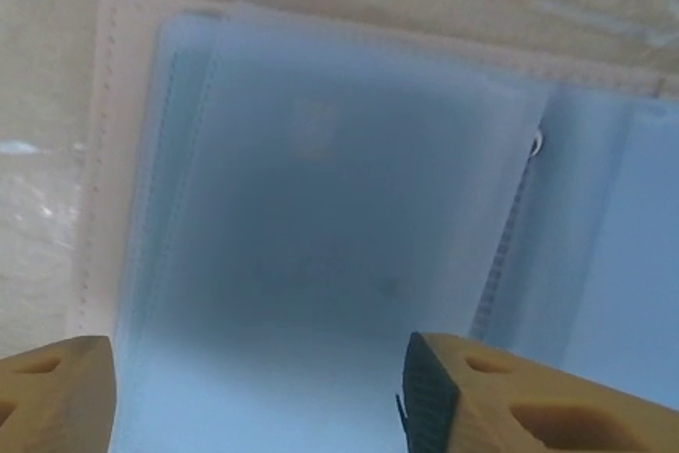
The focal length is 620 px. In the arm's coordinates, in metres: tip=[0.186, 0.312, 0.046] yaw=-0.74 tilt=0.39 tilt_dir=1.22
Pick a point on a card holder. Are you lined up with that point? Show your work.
Card holder: pixel (341, 239)
Where the gripper would land: (285, 299)
Gap right in the image ≈ 0.011 m
Gap up in the image ≈ 0.013 m
Image right, in the arm's axes = (cos(yaw), sin(yaw)) = (cos(-0.74), sin(-0.74)) = (0.738, -0.674)
Image up, in the arm's axes = (-sin(yaw), cos(yaw)) = (0.674, 0.738)
Move = gap right × image right + gap up × image up = 0.011 × (0.738, -0.674) + 0.013 × (0.674, 0.738) = (0.017, 0.002) m
New position = tip + move = (0.186, 0.312) + (0.017, 0.002) = (0.203, 0.314) m
Length of the move = √(0.017² + 0.002²) = 0.017 m
Lined up (within 0.02 m)? 0.017 < 0.02, so yes
